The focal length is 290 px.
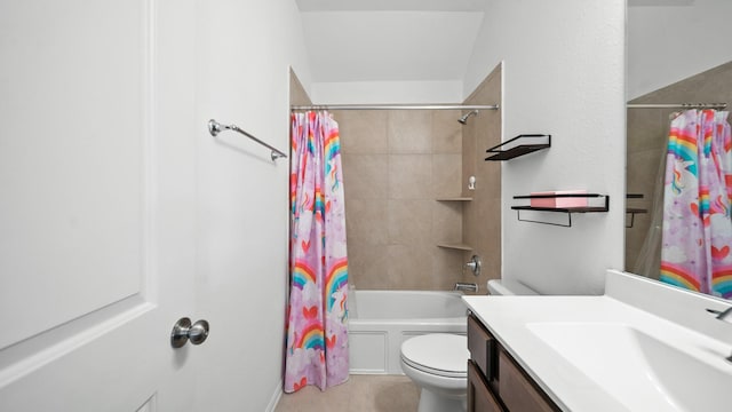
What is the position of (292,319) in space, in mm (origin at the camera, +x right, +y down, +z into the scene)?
(-431, 665, 1712)

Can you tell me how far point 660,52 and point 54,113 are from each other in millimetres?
1385

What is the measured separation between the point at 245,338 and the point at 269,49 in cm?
139

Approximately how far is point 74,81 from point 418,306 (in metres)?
2.56

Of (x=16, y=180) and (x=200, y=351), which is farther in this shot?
(x=200, y=351)

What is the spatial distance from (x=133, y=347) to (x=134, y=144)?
1.09 ft

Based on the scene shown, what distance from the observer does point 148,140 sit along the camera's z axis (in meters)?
0.52

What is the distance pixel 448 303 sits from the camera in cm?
249

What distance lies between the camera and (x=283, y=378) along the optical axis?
1738 millimetres

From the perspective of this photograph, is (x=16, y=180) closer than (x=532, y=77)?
Yes

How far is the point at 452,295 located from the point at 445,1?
2237 mm

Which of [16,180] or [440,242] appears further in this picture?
[440,242]

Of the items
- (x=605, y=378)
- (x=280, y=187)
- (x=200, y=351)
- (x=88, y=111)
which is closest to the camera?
(x=88, y=111)

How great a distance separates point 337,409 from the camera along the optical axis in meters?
1.65

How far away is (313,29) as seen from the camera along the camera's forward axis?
224 cm

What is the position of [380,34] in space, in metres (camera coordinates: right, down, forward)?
(0.11, -1.33, 2.28)

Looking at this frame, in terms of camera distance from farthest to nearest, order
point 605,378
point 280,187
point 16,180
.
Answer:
1. point 280,187
2. point 605,378
3. point 16,180

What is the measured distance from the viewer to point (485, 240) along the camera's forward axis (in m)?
2.02

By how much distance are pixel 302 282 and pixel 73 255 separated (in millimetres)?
1428

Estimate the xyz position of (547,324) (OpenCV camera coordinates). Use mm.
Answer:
(463, 302, 748)

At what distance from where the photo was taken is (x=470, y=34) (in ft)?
7.38

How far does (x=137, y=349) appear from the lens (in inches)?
19.0

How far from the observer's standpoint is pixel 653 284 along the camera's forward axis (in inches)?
32.2
